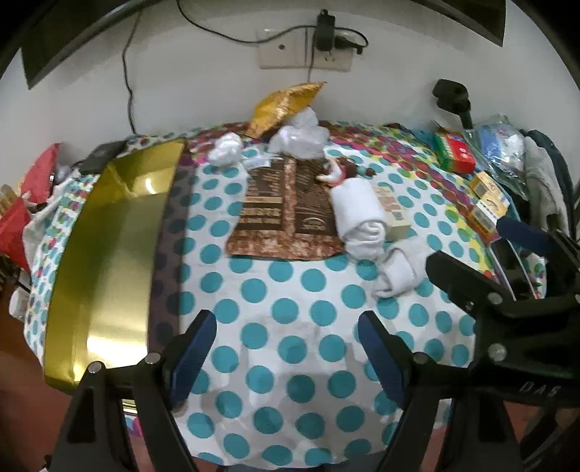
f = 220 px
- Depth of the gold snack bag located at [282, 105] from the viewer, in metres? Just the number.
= 0.272
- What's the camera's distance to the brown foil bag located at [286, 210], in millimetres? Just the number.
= 209
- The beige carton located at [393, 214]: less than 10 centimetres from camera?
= No.
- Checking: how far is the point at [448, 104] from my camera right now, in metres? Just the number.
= 0.288
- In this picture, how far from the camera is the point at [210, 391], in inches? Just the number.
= 6.0
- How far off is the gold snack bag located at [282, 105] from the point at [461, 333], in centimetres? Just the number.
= 36.7
